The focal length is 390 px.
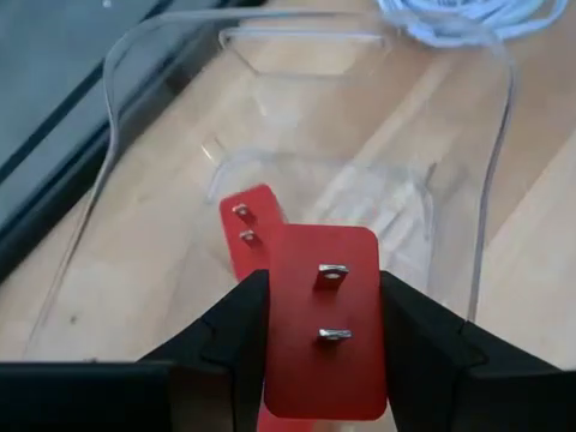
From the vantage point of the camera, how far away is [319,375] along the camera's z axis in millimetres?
86

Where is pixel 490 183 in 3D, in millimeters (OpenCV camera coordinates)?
(117, -19, 225)

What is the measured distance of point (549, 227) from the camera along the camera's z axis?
8.26 inches

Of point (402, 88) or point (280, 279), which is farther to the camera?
point (402, 88)

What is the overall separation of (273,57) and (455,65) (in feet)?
0.423

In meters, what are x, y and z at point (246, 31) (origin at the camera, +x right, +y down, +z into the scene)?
(-0.033, -0.146, 0.309)

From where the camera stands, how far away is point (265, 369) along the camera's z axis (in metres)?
0.087

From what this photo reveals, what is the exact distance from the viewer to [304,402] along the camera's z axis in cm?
8.4

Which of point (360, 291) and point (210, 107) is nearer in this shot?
point (360, 291)

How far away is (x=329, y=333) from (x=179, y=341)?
0.035m

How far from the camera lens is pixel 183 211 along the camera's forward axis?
26.4 cm

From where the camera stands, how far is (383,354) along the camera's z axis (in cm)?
8.9

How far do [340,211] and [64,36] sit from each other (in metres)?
1.982

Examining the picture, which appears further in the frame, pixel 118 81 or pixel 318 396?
pixel 118 81

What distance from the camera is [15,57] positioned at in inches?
68.81

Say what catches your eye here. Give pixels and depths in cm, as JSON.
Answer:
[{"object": "red block", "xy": [323, 318], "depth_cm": 9.1}]

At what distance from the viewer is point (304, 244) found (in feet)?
0.329

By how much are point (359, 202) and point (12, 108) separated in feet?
6.237
